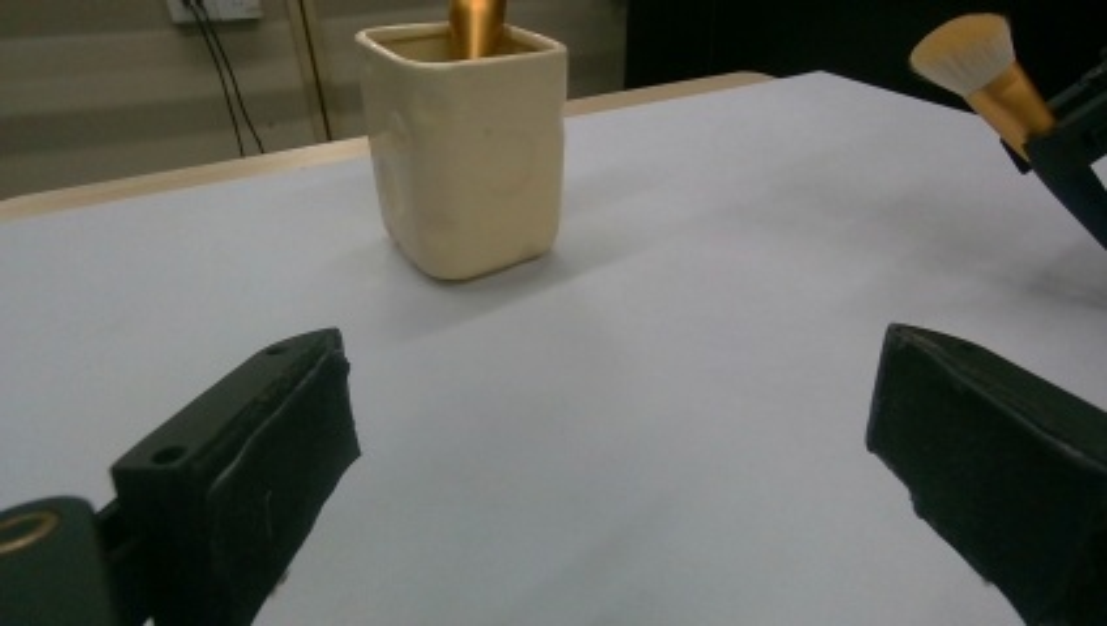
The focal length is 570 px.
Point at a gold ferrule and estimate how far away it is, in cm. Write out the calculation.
Pixel: (1009, 103)
Opposite edges: (990, 81), (1040, 131)
Apparent size = √((1040 − 990)² + (131 − 81)²) = 71 px
Real size ≈ 3.2 cm
Distance = focal length × real size / apparent size = 570 × 3.2 / 71 = 25.7 cm
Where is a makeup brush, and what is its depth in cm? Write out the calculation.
Pixel: (471, 32)
Opposite edges: (452, 29), (502, 29)
Apparent size = 502 − 452 = 50 px
Real size ≈ 2.5 cm
Distance = focal length × real size / apparent size = 570 × 2.5 / 50 = 28.5 cm
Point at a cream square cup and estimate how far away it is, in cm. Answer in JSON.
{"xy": [463, 116], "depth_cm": 23.8}
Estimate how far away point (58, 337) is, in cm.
25.0
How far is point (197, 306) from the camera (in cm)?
27.1
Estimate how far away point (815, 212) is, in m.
0.38
